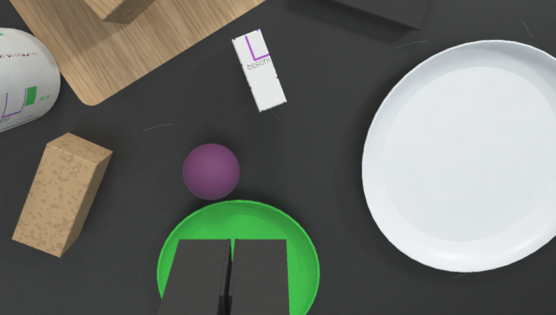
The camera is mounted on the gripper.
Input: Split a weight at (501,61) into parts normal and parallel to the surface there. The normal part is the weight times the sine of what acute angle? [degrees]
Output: 67
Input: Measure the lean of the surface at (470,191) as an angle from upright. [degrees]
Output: 90
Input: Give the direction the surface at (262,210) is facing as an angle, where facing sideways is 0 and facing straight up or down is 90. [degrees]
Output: 59
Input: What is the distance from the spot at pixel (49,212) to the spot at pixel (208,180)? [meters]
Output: 0.126
